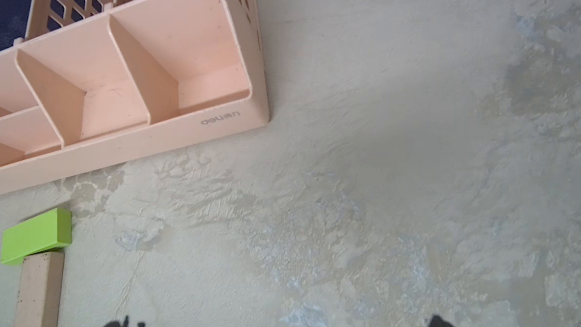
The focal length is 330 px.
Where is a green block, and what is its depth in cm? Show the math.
Pixel: (43, 233)
Edge pixels: (1, 249), (71, 223)
Size in pixels = √((71 - 1)² + (249 - 223)²) = 75 px
Real size ≈ 6.5 cm
Distance from the camera = focal length · real size / size in pixels = 330 · 6.5 / 75 = 28.6 cm
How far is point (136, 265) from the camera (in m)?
0.269
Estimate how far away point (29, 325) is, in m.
0.263
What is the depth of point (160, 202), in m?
0.281
